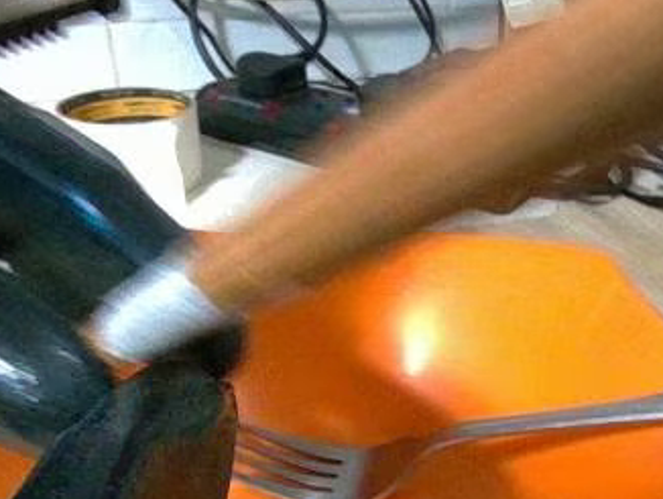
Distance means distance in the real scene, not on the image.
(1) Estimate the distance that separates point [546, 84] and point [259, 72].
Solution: They're about 54.2 cm apart.
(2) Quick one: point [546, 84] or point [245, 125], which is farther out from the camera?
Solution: I think point [245, 125].
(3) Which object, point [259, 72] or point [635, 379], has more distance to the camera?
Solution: Point [259, 72].
